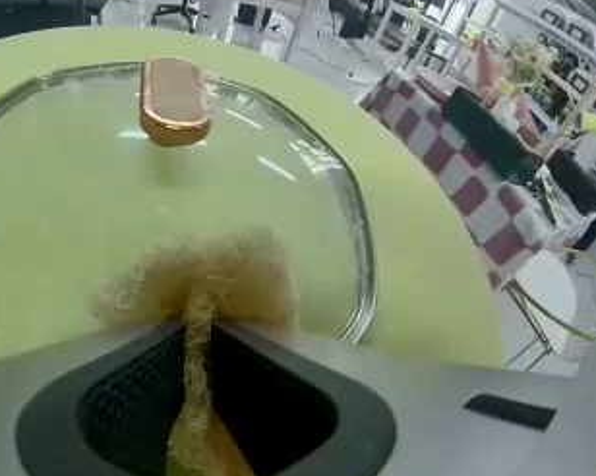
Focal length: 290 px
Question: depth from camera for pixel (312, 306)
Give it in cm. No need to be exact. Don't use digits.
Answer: Eighteen centimetres.

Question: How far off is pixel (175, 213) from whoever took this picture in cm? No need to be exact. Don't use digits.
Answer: Seventeen centimetres.

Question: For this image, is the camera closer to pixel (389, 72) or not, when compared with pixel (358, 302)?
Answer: No.

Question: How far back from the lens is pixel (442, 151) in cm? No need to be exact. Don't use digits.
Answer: Seventy-seven centimetres.

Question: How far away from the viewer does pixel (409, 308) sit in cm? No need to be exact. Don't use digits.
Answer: Twenty-one centimetres.

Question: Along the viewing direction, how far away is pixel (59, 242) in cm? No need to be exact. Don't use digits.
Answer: Twelve centimetres.

